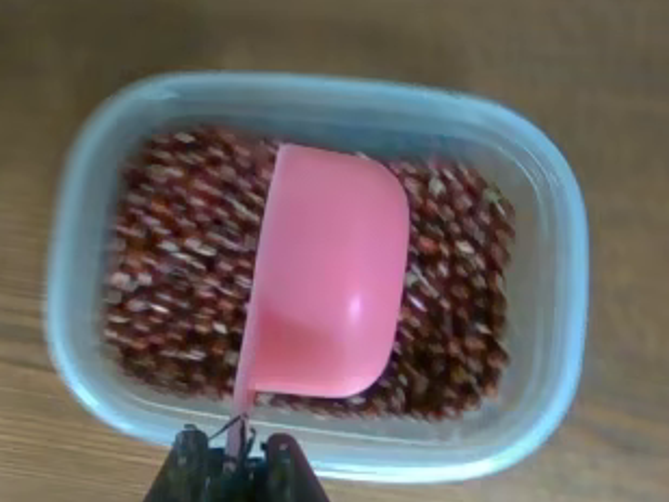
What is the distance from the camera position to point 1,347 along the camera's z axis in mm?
279

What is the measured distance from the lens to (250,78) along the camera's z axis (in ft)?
0.72

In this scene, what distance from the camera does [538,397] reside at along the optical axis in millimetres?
217

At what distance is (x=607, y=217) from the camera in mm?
294

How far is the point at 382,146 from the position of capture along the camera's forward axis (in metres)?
0.24

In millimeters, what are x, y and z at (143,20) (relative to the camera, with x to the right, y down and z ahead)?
(-84, -102, 298)

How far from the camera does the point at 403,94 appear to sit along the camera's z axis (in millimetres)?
222

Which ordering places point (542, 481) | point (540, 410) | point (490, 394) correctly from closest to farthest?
point (540, 410) < point (490, 394) < point (542, 481)

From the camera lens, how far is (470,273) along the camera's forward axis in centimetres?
24.9

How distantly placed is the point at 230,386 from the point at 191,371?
0.046 feet

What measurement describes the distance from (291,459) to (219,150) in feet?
0.55

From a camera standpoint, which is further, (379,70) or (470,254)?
(379,70)

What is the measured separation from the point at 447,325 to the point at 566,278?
45 millimetres

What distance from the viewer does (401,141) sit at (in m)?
0.24

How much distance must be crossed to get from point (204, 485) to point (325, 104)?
0.17 metres

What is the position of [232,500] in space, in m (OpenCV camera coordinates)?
(-0.011, 0.026, 0.074)

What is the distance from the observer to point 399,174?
0.25 meters

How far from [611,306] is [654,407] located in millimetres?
40

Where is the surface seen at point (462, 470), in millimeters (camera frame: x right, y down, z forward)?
(36, 62, 209)

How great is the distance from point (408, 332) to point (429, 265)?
2.4 centimetres

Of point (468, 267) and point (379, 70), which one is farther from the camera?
point (379, 70)

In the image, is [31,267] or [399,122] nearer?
[399,122]

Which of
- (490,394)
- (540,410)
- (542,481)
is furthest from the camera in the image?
(542,481)
